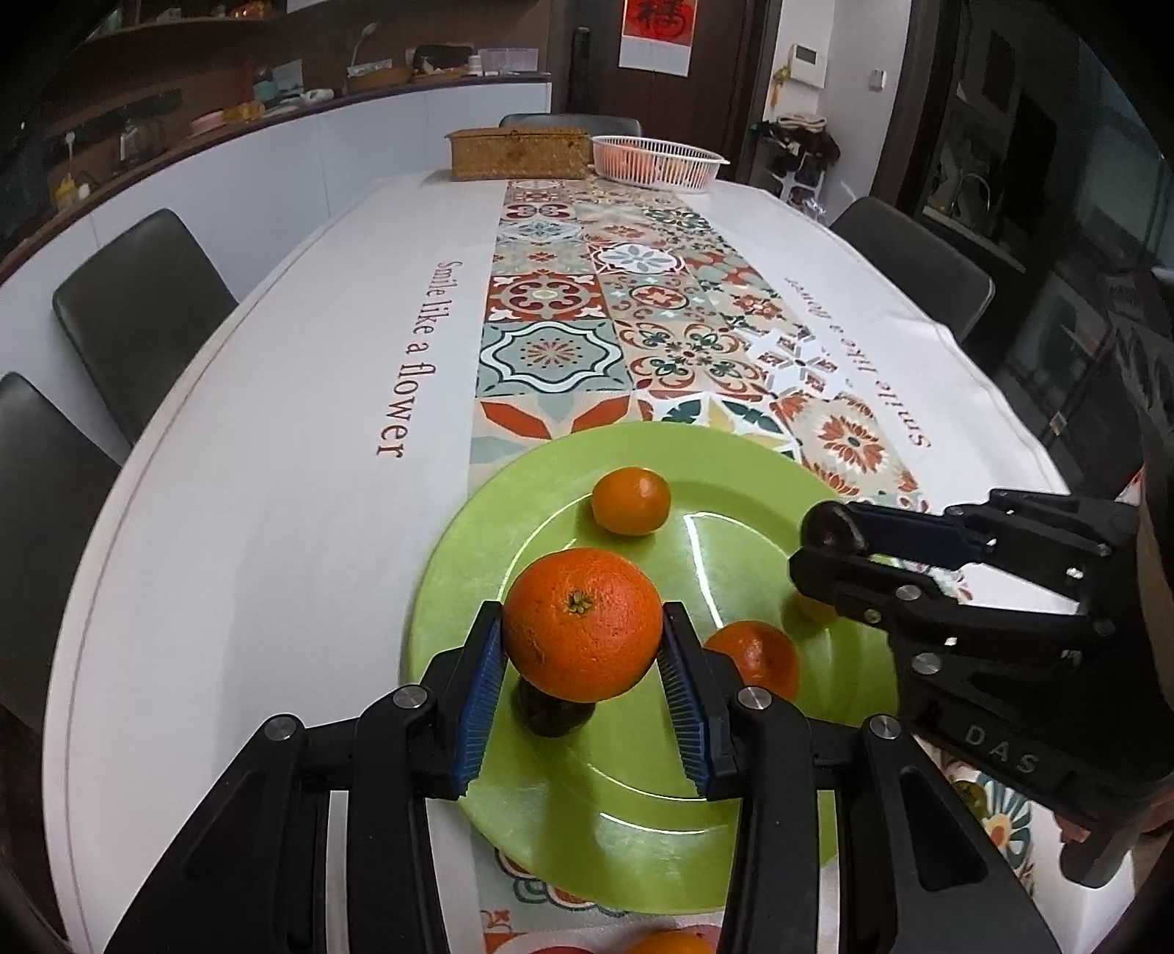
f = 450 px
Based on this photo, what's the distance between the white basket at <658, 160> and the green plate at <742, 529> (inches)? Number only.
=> 29.3
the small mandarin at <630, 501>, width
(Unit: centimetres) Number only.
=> 3.5
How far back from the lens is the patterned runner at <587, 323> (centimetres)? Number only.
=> 33.2
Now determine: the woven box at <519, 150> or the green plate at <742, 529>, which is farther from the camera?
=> woven box
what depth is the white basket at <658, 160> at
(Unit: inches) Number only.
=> 24.7
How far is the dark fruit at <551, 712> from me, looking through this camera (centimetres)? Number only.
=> 13.8
